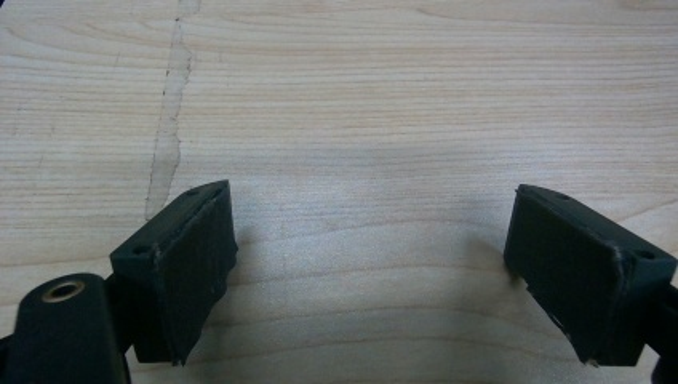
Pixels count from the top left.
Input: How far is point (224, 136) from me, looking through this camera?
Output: Approximately 15.5 cm.
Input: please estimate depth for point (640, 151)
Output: Looks like 15.8 cm.
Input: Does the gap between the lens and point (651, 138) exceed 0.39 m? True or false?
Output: False.
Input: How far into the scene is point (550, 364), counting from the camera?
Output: Roughly 12.4 cm.
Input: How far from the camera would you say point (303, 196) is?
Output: 14.5 cm from the camera.
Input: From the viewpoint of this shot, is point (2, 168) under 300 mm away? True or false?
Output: True.
